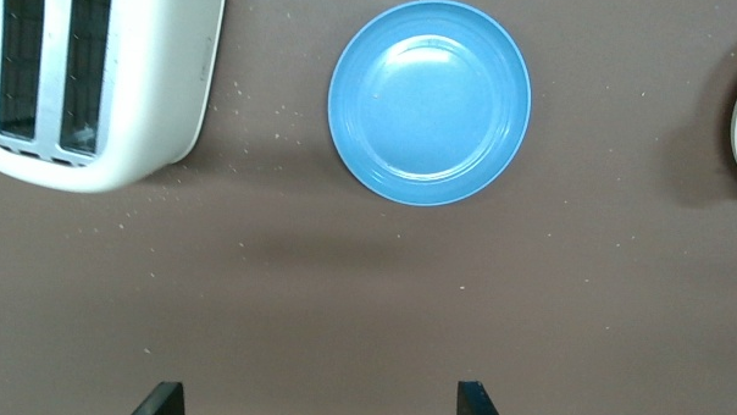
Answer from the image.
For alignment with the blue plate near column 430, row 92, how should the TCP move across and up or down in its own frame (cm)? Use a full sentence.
Depth aside, aligning with the blue plate needs a move of 8.8 centimeters to the right and 15.7 centimeters up.
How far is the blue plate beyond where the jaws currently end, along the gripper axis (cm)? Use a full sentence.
The approach-axis offset between the TCP and the blue plate is 32.7 centimeters.
